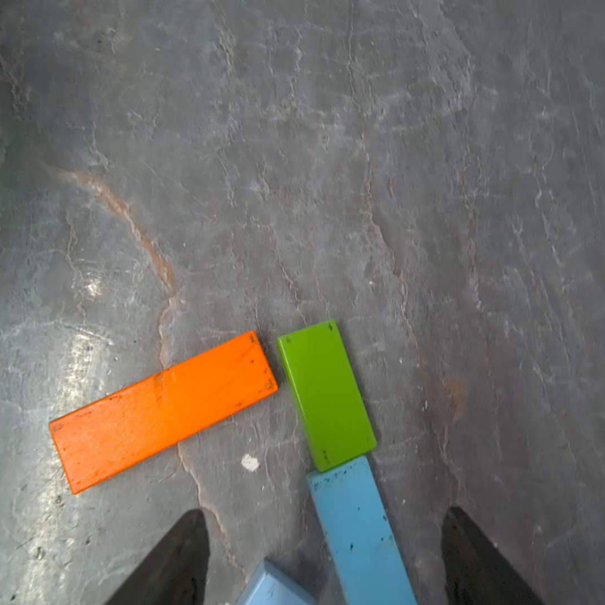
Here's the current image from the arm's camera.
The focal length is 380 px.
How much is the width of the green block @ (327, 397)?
3.0 centimetres

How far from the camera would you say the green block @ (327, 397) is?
17.5 centimetres

